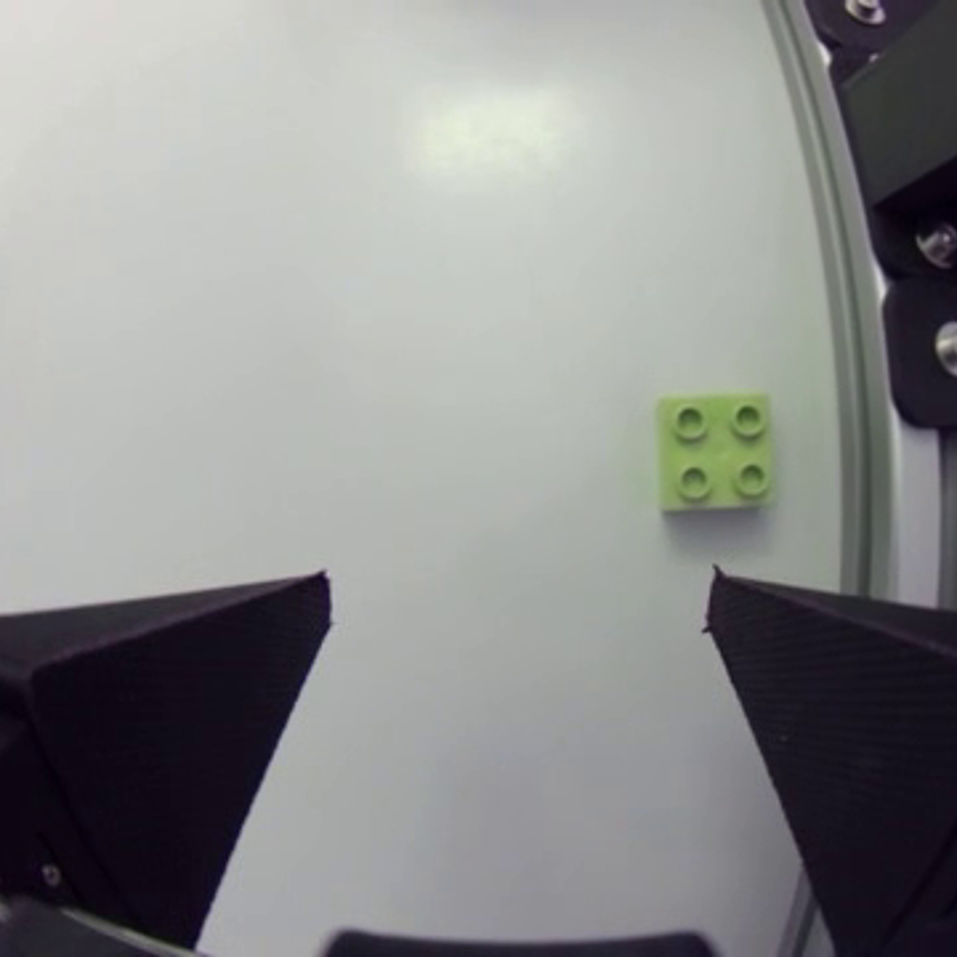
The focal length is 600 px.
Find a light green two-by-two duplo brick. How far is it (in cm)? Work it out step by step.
Position in the image: (716, 450)
Opposite edges: (712, 394), (717, 508)
Size in the image = √((717 - 712)² + (508 - 394)²) = 114 px
Real size ≈ 3.2 cm
Distance = focal length · real size / size in the image = 600 · 3.2 / 114 = 16.8 cm
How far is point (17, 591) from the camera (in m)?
0.219
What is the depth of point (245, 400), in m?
0.204
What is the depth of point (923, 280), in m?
0.129
